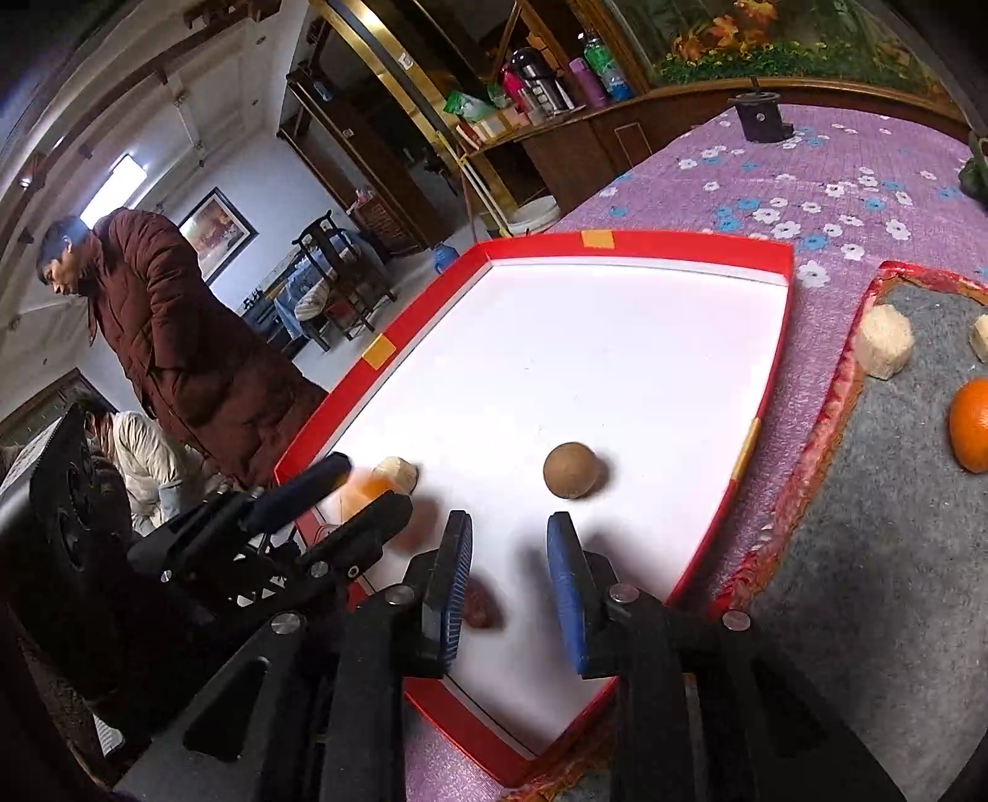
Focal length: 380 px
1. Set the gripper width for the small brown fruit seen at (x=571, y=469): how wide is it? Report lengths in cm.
~2.1 cm
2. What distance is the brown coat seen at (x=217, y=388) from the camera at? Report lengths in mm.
~692 mm
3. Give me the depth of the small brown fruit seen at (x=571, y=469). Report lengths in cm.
~13.8 cm
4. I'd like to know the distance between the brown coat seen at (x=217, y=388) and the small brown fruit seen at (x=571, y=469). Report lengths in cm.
~88.6 cm
